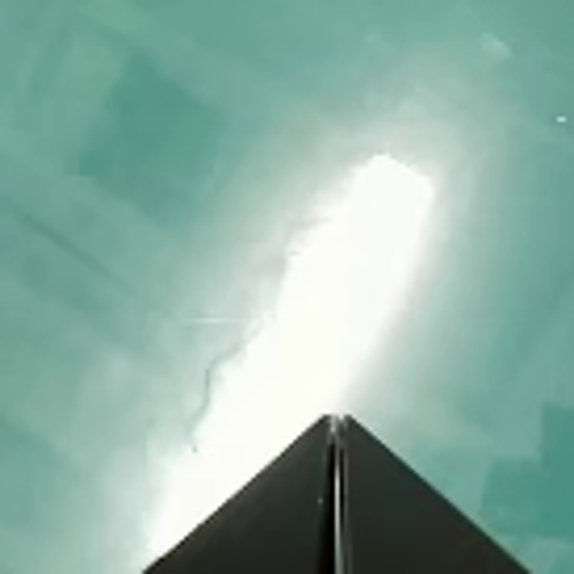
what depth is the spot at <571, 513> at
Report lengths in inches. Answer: 12.0 inches
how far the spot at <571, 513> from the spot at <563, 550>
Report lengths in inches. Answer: 0.5 inches
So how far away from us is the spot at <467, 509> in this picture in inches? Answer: 12.4 inches
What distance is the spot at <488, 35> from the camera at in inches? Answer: 12.8 inches
